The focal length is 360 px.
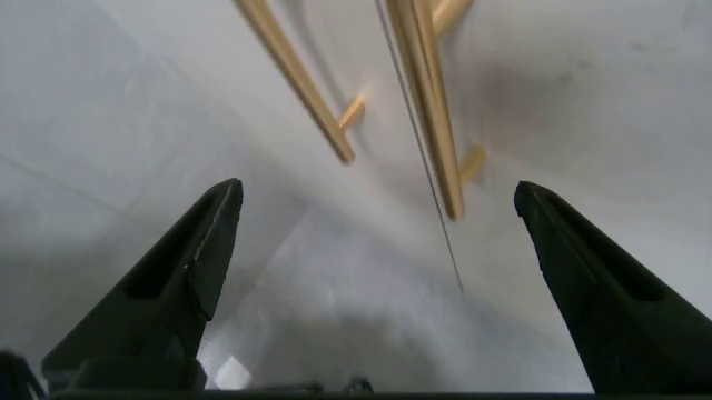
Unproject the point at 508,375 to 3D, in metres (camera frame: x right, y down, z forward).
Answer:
(0.270, 0.312, 0.631)

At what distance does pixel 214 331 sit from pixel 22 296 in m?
0.438

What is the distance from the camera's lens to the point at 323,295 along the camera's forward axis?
817 millimetres

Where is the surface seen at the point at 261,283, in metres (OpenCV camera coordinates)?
(-0.228, 0.209, 0.880)

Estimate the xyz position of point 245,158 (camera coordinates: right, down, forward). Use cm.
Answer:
(-20.6, -7.5, 67.6)

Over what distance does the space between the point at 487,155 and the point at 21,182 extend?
55.1 centimetres

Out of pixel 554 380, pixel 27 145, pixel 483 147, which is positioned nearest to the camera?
pixel 483 147

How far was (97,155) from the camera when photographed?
19.38 inches

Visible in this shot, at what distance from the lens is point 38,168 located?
1.478 ft

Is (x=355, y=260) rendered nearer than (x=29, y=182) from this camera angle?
No

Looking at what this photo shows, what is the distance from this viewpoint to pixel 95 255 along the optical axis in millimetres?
549

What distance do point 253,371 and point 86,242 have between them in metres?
0.462

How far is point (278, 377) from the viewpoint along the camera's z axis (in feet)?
2.578

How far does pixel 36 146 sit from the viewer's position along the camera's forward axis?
43.9 cm

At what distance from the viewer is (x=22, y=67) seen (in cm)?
40.2

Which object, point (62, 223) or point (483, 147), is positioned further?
point (62, 223)

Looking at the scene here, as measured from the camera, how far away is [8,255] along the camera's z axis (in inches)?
18.42

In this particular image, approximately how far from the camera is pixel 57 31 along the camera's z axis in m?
0.409

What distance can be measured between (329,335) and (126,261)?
1.374 ft

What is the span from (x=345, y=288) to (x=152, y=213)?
0.415m

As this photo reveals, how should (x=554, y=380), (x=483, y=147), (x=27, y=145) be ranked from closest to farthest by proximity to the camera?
(x=483, y=147), (x=27, y=145), (x=554, y=380)

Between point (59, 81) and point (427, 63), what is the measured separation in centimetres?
50.3

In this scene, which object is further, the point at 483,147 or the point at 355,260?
the point at 355,260
